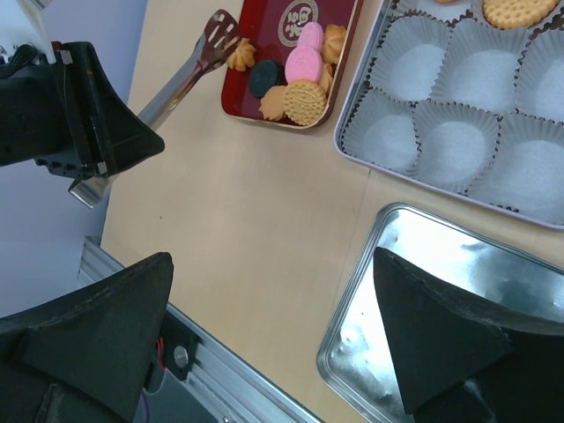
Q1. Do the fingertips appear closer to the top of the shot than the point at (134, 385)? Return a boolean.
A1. true

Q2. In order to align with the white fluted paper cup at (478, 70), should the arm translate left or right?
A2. right

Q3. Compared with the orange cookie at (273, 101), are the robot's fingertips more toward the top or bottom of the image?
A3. bottom

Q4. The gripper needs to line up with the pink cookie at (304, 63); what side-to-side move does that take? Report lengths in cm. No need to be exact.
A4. 3 right

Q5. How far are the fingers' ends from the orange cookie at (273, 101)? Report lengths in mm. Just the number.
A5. 269

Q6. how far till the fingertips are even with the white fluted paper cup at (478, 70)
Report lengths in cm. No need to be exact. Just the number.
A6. 17

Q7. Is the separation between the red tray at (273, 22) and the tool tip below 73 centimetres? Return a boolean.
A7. true

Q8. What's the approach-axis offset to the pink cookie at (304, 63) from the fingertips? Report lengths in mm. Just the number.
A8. 255

